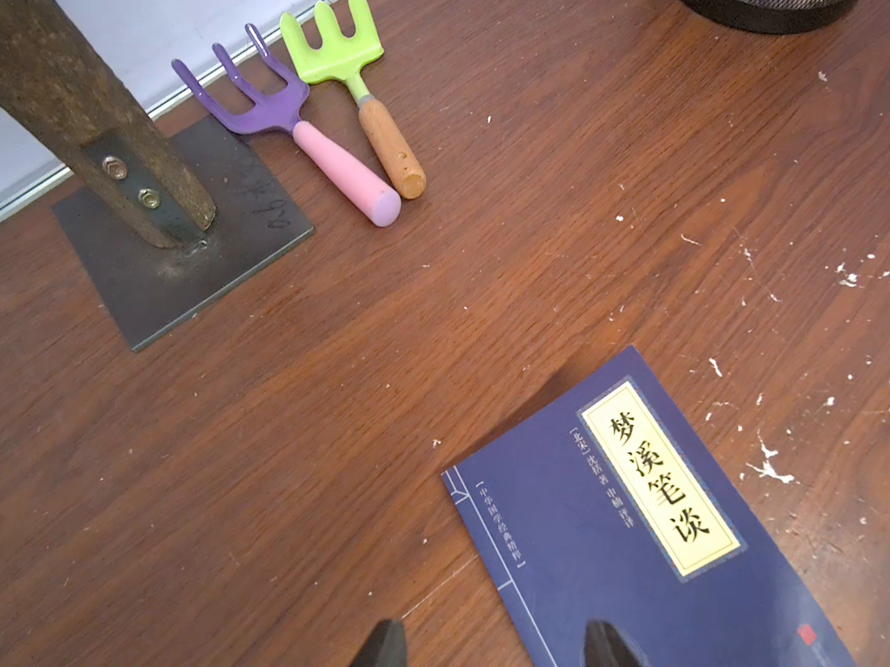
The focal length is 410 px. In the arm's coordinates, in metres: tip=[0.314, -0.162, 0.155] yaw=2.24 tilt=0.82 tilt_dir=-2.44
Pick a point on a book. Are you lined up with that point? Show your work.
Book: at (545, 538)
Spot straight below the gripper: (504, 573)
Gap right in the image ≈ 0.023 m
Gap up in the image ≈ 0.018 m
Image right, in the arm's axes = (cos(yaw), sin(yaw)) = (cos(2.24), sin(2.24)) = (-0.620, 0.784)
Image up, in the arm's axes = (-sin(yaw), cos(yaw)) = (-0.784, -0.620)
Move = gap right × image right + gap up × image up = 0.023 × (-0.620, 0.784) + 0.018 × (-0.784, -0.620) = (-0.028, 0.007) m
New position = tip + move = (0.314, -0.162) + (-0.028, 0.007) = (0.286, -0.155) m
Distance to move = √((-0.028)² + 0.007²) = 0.029 m
Lined up (within 0.02 m)? 0.029 ≥ 0.02, so no
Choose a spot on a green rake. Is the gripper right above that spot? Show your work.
Green rake: at (331, 49)
Spot straight below the gripper: (504, 573)
Gap right in the image ≈ -0.140 m
Gap up in the image ≈ 0.379 m
Image right, in the arm's axes = (cos(yaw), sin(yaw)) = (cos(2.24), sin(2.24)) = (-0.620, 0.784)
Image up, in the arm's axes = (-sin(yaw), cos(yaw)) = (-0.784, -0.620)
Move = gap right × image right + gap up × image up = -0.140 × (-0.620, 0.784) + 0.379 × (-0.784, -0.620) = (-0.210, -0.345) m
New position = tip + move = (0.314, -0.162) + (-0.210, -0.345) = (0.104, -0.507) m
Distance to move = √((-0.210)² + (-0.345)²) = 0.404 m
Lined up (within 0.02 m)? 0.404 ≥ 0.02, so no
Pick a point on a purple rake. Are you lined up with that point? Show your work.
Purple rake: at (263, 103)
Spot straight below the gripper: (504, 573)
Gap right in the image ≈ -0.192 m
Gap up in the image ≈ 0.331 m
Image right, in the arm's axes = (cos(yaw), sin(yaw)) = (cos(2.24), sin(2.24)) = (-0.620, 0.784)
Image up, in the arm's axes = (-sin(yaw), cos(yaw)) = (-0.784, -0.620)
Move = gap right × image right + gap up × image up = -0.192 × (-0.620, 0.784) + 0.331 × (-0.784, -0.620) = (-0.140, -0.356) m
New position = tip + move = (0.314, -0.162) + (-0.140, -0.356) = (0.174, -0.518) m
Distance to move = √((-0.140)² + (-0.356)²) = 0.383 m
Lined up (within 0.02 m)? 0.383 ≥ 0.02, so no
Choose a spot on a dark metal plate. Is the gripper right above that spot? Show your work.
Dark metal plate: at (225, 269)
Spot straight below the gripper: (504, 573)
Gap right in the image ≈ -0.195 m
Gap up in the image ≈ 0.186 m
Image right, in the arm's axes = (cos(yaw), sin(yaw)) = (cos(2.24), sin(2.24)) = (-0.620, 0.784)
Image up, in the arm's axes = (-sin(yaw), cos(yaw)) = (-0.784, -0.620)
Move = gap right × image right + gap up × image up = -0.195 × (-0.620, 0.784) + 0.186 × (-0.784, -0.620) = (-0.025, -0.268) m
New position = tip + move = (0.314, -0.162) + (-0.025, -0.268) = (0.289, -0.430) m
Distance to move = √((-0.025)² + (-0.268)²) = 0.269 m
Lined up (within 0.02 m)? 0.269 ≥ 0.02, so no
